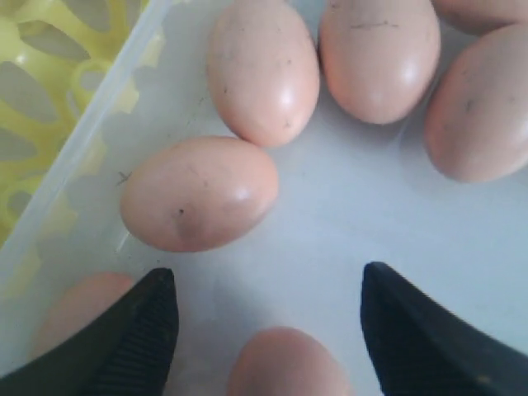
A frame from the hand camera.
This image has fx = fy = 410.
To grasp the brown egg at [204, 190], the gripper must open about 0.038 m.
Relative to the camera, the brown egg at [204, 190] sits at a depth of 0.134 m.
